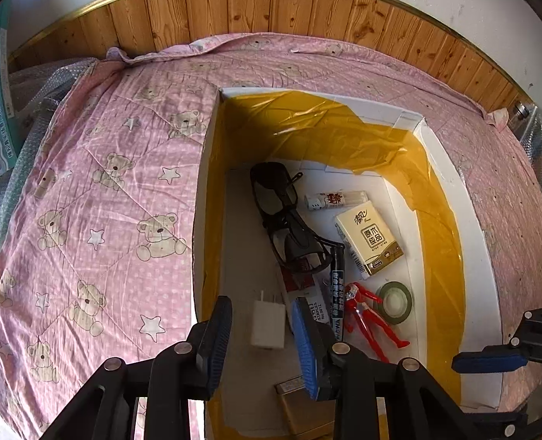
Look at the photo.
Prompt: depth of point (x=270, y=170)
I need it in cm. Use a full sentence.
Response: From the viewpoint of this photo, point (x=270, y=170) is 27.7 cm away.

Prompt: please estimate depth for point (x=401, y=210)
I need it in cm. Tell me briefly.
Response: Point (x=401, y=210) lies at roughly 27.7 cm from the camera.

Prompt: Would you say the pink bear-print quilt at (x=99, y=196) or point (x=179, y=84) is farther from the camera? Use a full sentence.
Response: Between the pink bear-print quilt at (x=99, y=196) and point (x=179, y=84), the object deeper in the scene is point (x=179, y=84).

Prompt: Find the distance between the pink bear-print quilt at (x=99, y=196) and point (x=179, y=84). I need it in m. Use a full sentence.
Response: The real-world distance between the pink bear-print quilt at (x=99, y=196) and point (x=179, y=84) is approximately 0.252 m.

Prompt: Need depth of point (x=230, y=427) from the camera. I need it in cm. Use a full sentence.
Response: Relative to the camera, point (x=230, y=427) sits at a depth of 15.1 cm.

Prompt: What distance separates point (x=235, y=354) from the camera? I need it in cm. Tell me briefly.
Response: In camera coordinates, point (x=235, y=354) has a depth of 19.7 cm.

